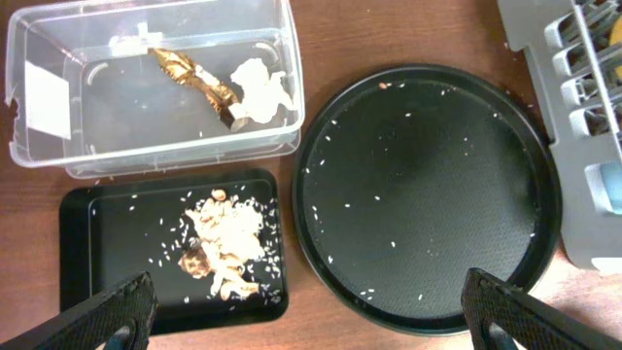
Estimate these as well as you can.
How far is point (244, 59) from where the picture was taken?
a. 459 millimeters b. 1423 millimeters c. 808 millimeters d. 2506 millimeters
a
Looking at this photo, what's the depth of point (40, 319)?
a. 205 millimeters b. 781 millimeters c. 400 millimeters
c
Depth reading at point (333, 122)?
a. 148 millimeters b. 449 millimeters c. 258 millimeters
b
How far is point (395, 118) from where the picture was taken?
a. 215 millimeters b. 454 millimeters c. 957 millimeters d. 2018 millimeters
b
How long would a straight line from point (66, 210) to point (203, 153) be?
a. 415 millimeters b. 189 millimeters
b
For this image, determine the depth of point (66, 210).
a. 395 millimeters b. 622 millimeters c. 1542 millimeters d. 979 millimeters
a
